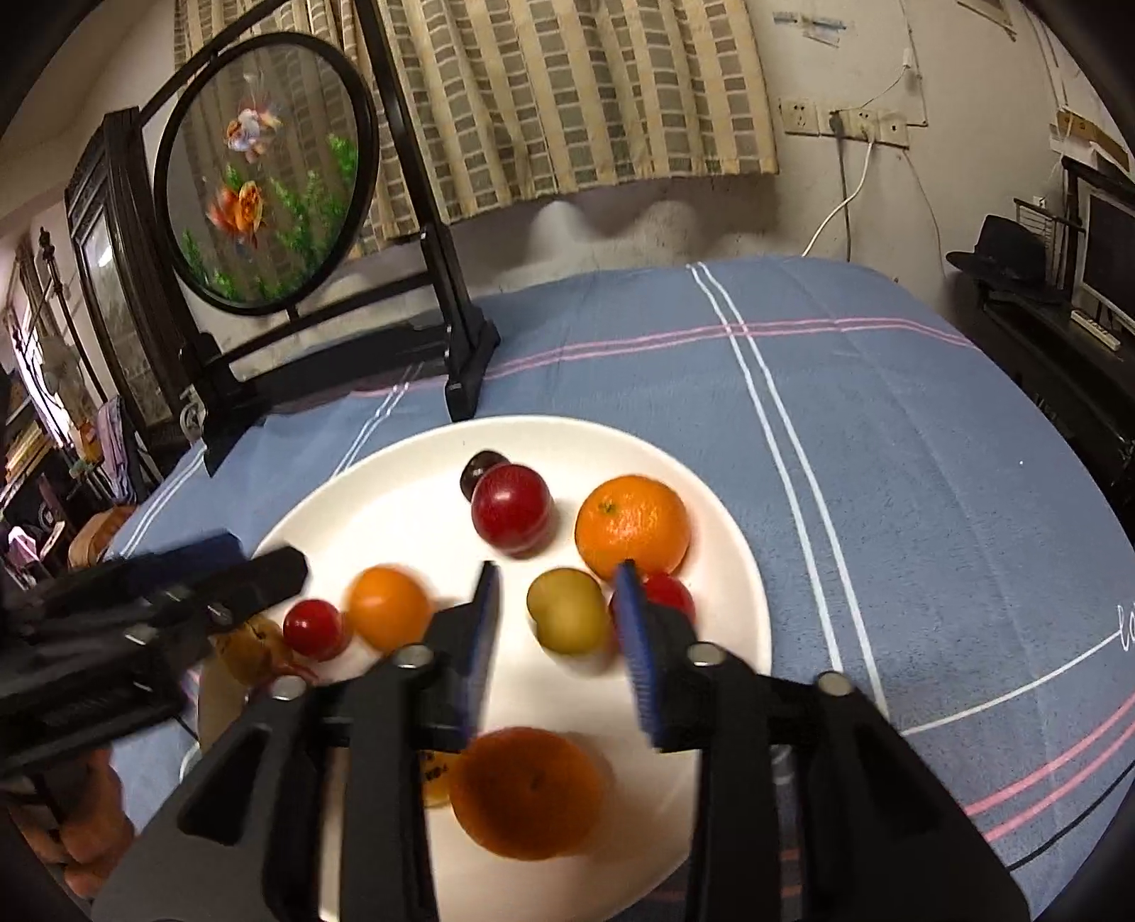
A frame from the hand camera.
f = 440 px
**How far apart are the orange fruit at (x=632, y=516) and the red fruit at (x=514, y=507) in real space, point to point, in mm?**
Somewhere around 54mm.

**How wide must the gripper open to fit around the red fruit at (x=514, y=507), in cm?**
It's about 3.7cm across.

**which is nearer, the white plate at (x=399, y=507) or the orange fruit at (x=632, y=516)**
The orange fruit.

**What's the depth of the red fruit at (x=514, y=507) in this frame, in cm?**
About 18.6cm.

